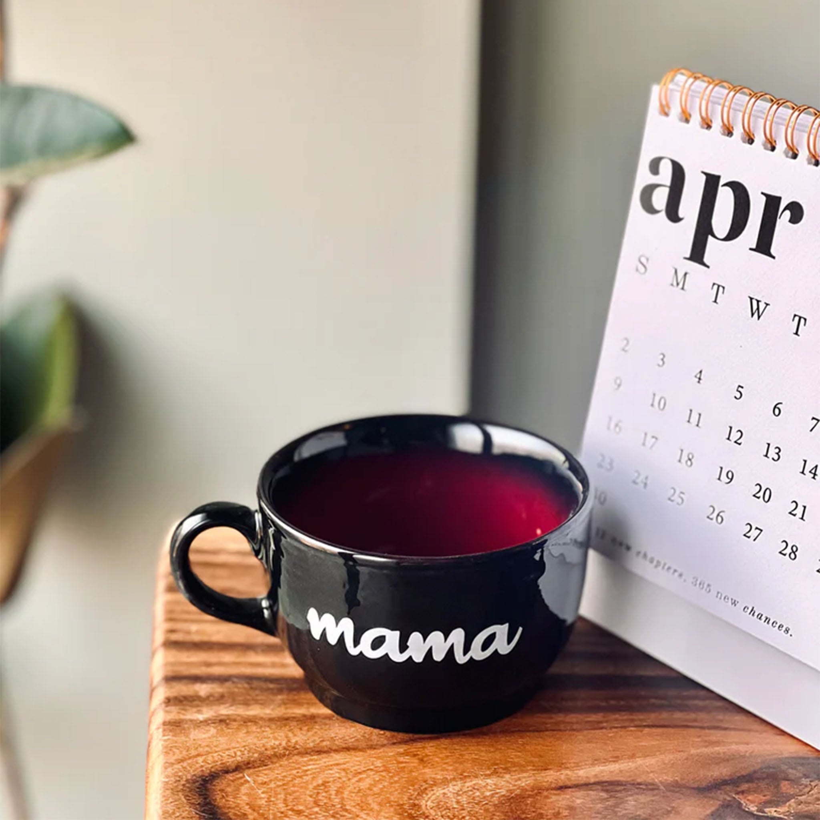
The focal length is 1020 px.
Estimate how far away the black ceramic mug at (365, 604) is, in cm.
34.4
